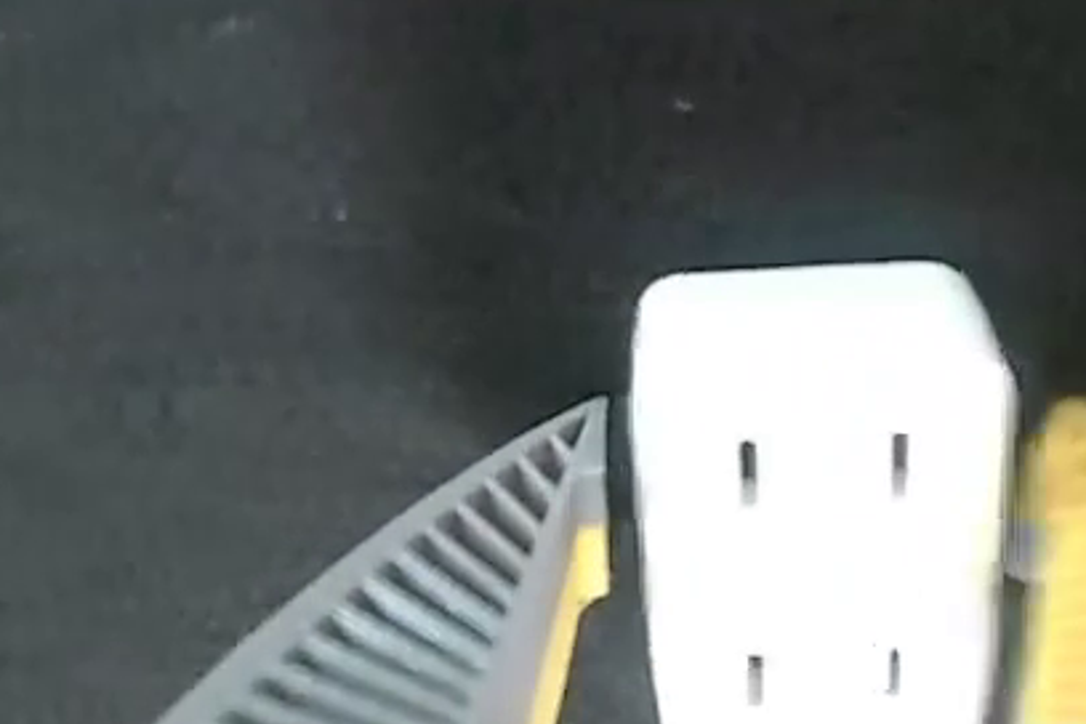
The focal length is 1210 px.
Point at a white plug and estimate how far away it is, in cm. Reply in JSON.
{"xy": [821, 411], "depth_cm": 9.1}
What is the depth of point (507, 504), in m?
0.101
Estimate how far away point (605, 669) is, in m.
0.125
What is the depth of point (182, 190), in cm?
10.3
